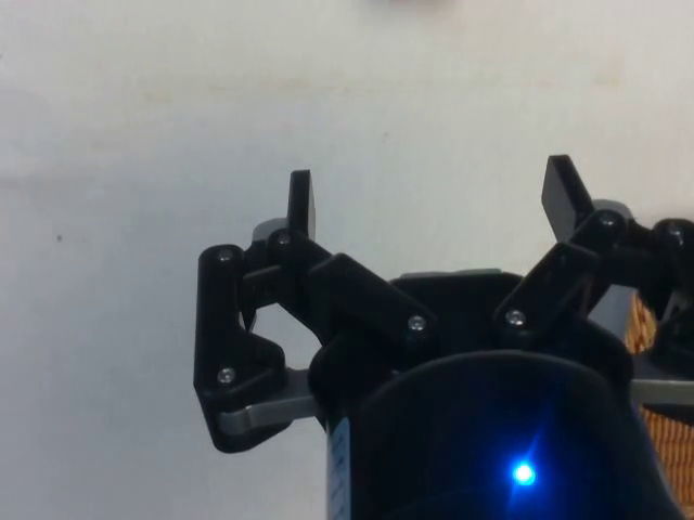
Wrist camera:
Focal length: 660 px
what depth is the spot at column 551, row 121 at 429 mm
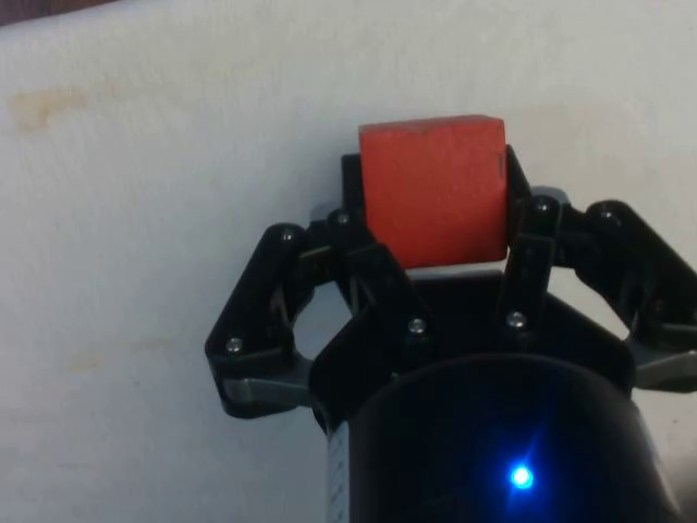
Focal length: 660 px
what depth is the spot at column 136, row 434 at 342 mm
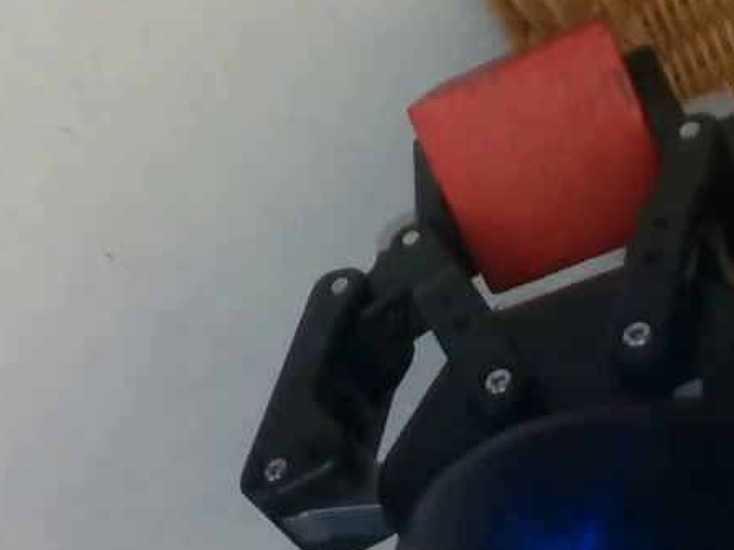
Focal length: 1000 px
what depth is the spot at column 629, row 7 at 378 mm
